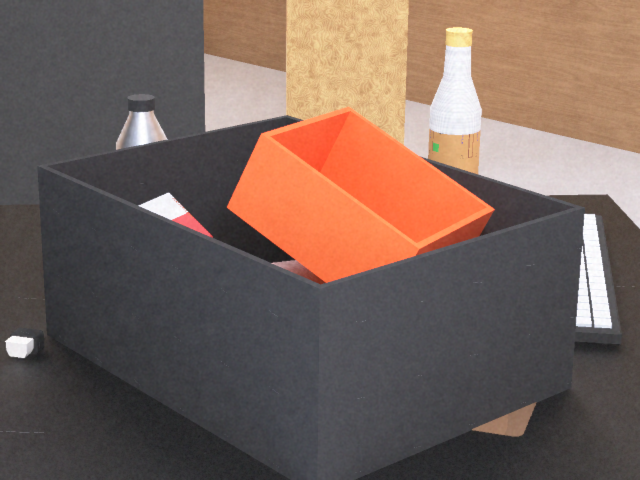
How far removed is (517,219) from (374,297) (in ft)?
0.817

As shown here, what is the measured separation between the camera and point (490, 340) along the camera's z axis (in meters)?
1.182

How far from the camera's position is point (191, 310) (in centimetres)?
117.1

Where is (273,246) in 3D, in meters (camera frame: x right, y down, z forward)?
(-0.050, 0.007, 1.533)

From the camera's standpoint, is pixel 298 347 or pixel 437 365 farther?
pixel 437 365

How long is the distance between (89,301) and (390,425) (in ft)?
1.079

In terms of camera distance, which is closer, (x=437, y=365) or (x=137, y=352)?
(x=437, y=365)

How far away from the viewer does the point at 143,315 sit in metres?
1.231

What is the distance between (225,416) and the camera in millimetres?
1166

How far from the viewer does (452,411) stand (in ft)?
3.851

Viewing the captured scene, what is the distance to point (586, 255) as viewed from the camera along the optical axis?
1.552m

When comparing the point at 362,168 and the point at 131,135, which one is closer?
the point at 362,168

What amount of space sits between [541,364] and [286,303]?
0.282 m

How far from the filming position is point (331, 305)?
1.047 m

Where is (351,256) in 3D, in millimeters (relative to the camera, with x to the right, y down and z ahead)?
(25, 13, 1141)

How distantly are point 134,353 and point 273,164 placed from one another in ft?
0.744

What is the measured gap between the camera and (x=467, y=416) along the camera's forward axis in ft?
3.900
